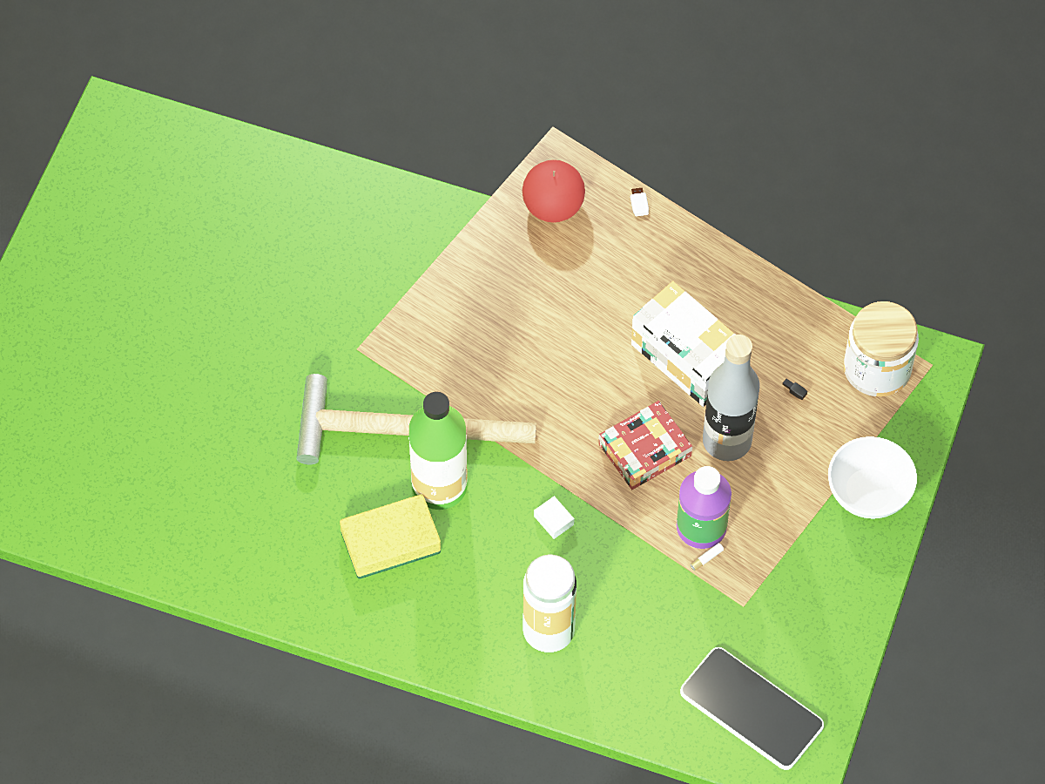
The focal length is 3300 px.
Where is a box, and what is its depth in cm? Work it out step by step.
Pixel: (645, 445)
Edge pixels: (613, 463), (677, 426)
Apparent size = √((677 − 613)² + (463 − 426)²) = 74 px
Physical size ≈ 9.1 cm
Depth = focal length × physical size / apparent size = 3300 × 9.1 / 74 = 405.8 cm
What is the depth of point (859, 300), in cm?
482.5
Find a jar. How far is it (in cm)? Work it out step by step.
Pixel: (549, 603)
Edge pixels: (523, 603), (575, 603)
Apparent size = 575 − 523 = 52 px
Physical size ≈ 5.8 cm
Depth = focal length × physical size / apparent size = 3300 × 5.8 / 52 = 368.1 cm
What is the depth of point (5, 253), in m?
4.103
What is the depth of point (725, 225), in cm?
488.6
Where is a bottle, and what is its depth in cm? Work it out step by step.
Pixel: (704, 508)
Edge pixels: (678, 504), (729, 510)
Apparent size = √((729 − 678)² + (510 − 504)²) = 51 px
Physical size ≈ 5.9 cm
Depth = focal length × physical size / apparent size = 3300 × 5.9 / 51 = 381.8 cm
